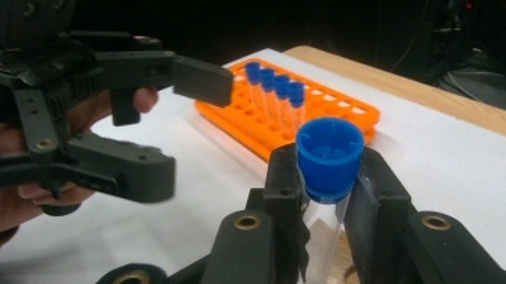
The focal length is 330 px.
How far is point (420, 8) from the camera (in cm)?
143.4
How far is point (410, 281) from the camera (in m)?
0.072
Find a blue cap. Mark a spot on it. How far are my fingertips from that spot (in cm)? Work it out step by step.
Where the fingertips would meet: pixel (316, 173), depth: about 11.2 cm
Blue cap: pixel (329, 138), depth: about 7.1 cm
Forward = object depth - fingertip depth = 7.1 - 11.2 = -4.1 cm
Right of the fingertips: about 0.0 cm
Down from the fingertips: about -1.0 cm
Distance = sqrt(forward^2 + right^2 + down^2) = sqrt((-4.1)^2 + 0.0^2 + (-1.0)^2) = 4.2 cm
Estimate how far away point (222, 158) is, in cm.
40.0
